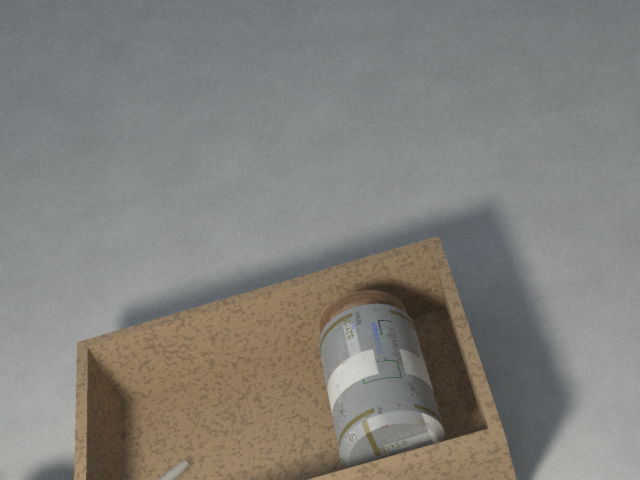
Question: Tell me which of the spot at pixel 325,279 and the spot at pixel 379,224 is more distant from the lens.
Answer: The spot at pixel 379,224.

Question: In this picture, how far from the camera is the jar at pixel 376,379 (millimeters)? No need to be exact.
Answer: 809 mm.

Question: What's the depth to the spot at pixel 452,297 (millimeters)? No need to be exact.
Answer: 850 mm.

Question: Guess how far the spot at pixel 150,452 is from the lens. [millimeters] No need to be exact.
Answer: 915 mm.

Question: Please tell me the depth of the spot at pixel 321,353 as seen from the camera. [millimeters] No need to be exact.
Answer: 874 mm.

Question: camera to the spot at pixel 305,294 distance pls
[millimeters] No need to be exact.
Answer: 909 mm.

